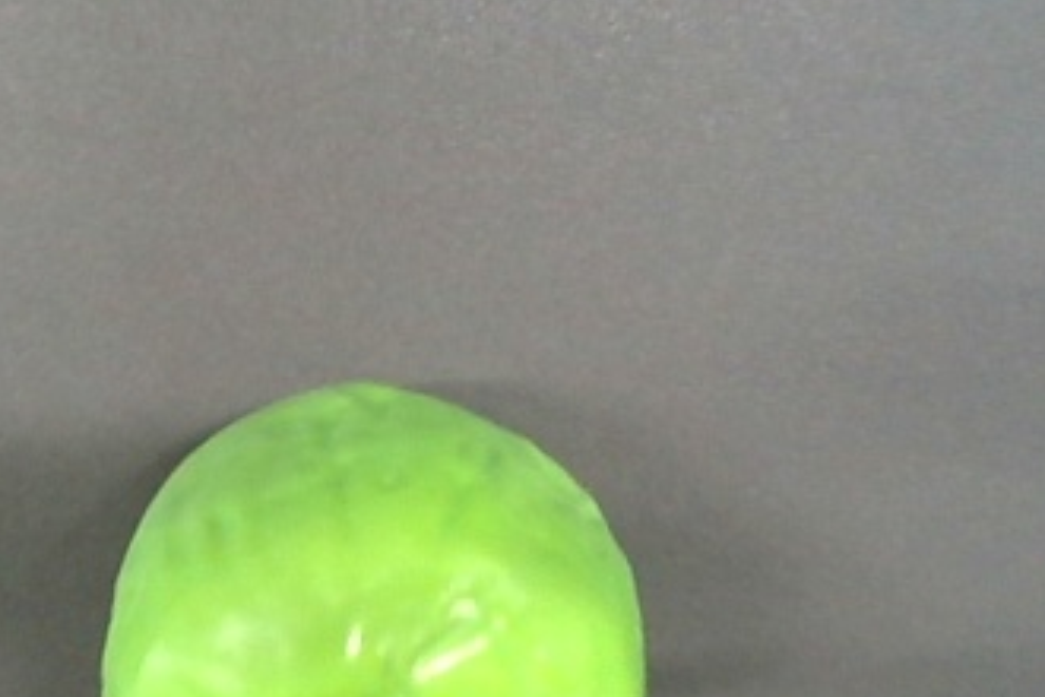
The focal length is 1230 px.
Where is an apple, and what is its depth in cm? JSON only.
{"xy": [375, 657], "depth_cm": 13.2}
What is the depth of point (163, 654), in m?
0.139
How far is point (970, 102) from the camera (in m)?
0.198
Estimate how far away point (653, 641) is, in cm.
21.3
